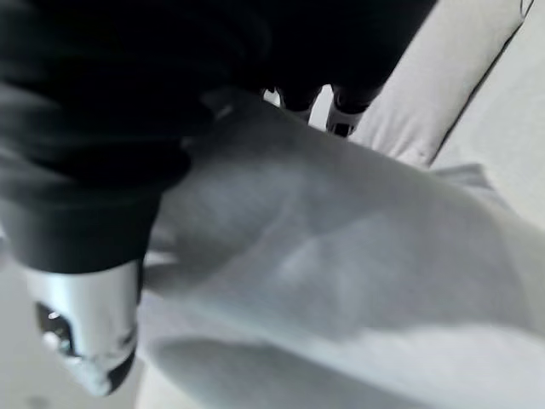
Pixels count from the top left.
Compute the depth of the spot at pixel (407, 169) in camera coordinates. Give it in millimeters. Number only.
87

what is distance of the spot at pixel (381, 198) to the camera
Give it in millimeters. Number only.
82

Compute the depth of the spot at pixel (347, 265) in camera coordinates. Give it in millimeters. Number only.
79

